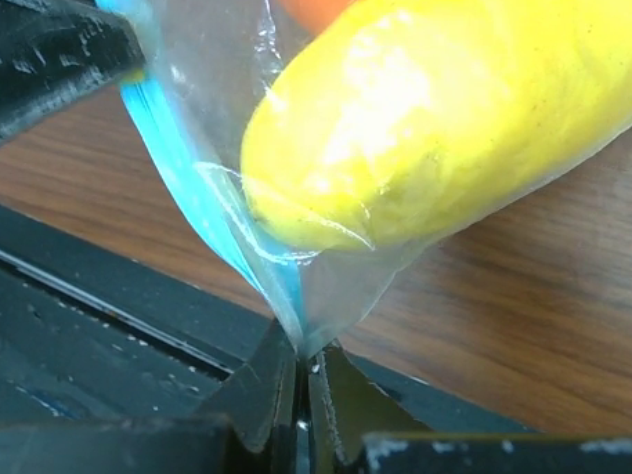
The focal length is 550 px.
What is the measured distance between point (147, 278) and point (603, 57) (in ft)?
0.712

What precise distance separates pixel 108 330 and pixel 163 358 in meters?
0.038

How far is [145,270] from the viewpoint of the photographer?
0.267 metres

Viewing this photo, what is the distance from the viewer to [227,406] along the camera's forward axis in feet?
0.272

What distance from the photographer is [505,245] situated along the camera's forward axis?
0.628 ft

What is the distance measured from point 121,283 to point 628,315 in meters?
0.224

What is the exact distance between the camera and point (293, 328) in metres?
0.115

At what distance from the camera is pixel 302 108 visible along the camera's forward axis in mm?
113

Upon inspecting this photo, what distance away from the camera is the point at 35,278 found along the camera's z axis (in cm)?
30.4

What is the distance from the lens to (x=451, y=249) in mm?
200

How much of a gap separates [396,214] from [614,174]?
0.102 metres

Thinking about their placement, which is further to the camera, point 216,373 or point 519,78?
point 216,373

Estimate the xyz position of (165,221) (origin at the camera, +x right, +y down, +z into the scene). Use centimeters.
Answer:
(-7.2, -0.7, 25.9)

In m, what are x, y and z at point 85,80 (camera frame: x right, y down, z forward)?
(-0.056, -0.038, 0.131)

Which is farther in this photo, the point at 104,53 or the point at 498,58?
the point at 104,53

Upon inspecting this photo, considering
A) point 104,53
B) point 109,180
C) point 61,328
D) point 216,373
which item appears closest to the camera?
point 104,53

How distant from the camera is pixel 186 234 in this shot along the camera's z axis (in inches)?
10.00

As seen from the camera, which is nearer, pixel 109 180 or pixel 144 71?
pixel 144 71

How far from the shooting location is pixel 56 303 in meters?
0.295

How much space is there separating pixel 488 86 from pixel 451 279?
0.348ft

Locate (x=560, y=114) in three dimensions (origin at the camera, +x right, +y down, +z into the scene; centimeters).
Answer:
(5.0, -2.5, 11.2)

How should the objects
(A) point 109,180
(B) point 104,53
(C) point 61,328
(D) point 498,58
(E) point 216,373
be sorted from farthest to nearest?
(C) point 61,328 > (A) point 109,180 > (E) point 216,373 > (B) point 104,53 > (D) point 498,58
